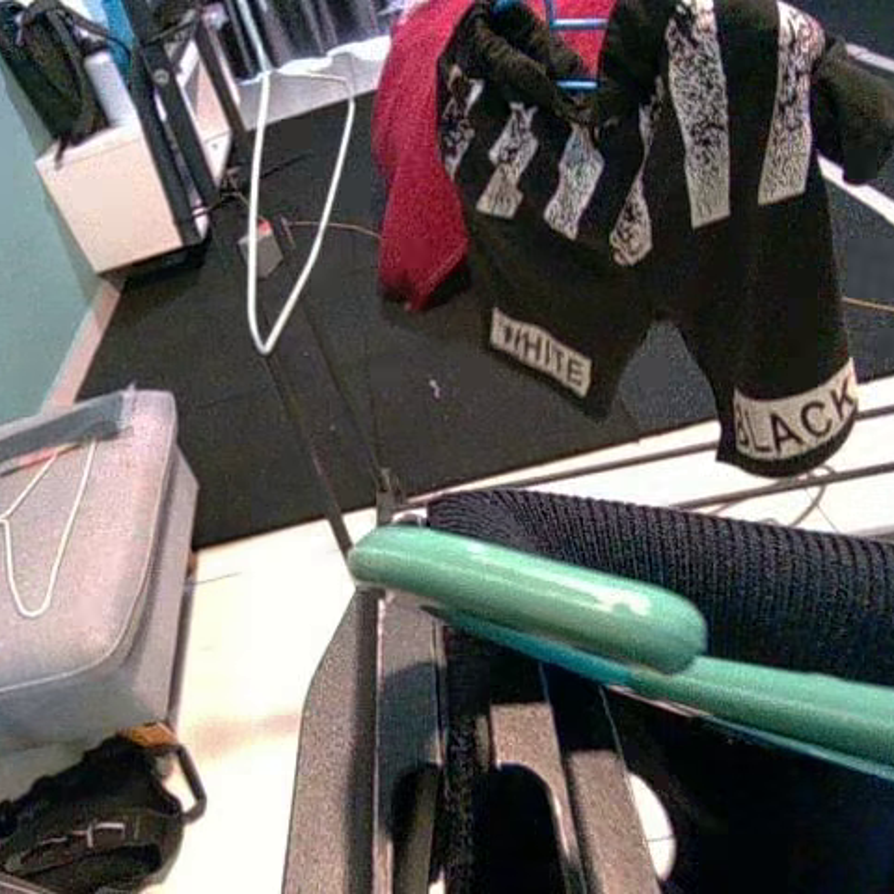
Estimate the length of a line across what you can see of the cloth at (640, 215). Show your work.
True size ≈ 32.8 cm
Endpoints: (457, 185), (832, 248)
Apparent size = √((832 − 457)² + (248 − 185)²) = 380 px
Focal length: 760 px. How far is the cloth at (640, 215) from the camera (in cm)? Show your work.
Depth = focal length × true size ÷ apparent size = 760 × 32.8 ÷ 380 = 65.6 cm
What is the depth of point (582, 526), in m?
0.09
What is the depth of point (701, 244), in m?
0.60
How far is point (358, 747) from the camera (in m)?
0.07
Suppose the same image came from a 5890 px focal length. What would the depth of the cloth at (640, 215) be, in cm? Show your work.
Depth = focal length × true size ÷ apparent size = 5890 × 32.8 ÷ 380 = 508.4 cm
